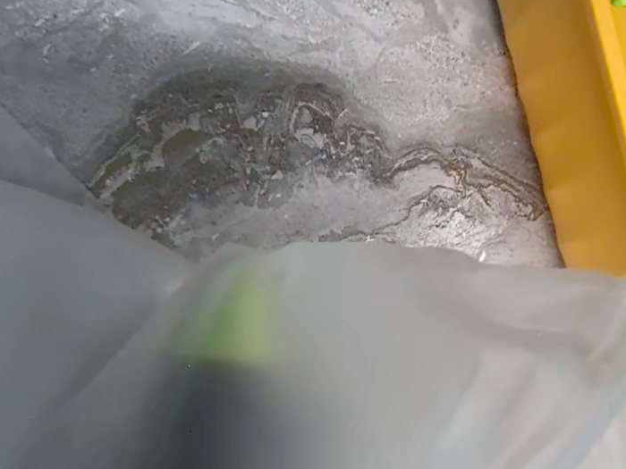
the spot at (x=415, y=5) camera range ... 26.4cm
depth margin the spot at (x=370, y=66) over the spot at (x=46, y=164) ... 4.3cm
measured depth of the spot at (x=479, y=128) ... 26.2cm
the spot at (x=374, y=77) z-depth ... 25.1cm
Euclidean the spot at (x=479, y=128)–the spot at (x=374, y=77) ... 5.2cm
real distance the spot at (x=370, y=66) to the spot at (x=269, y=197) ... 6.9cm
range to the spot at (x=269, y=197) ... 22.7cm
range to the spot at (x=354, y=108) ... 24.5cm
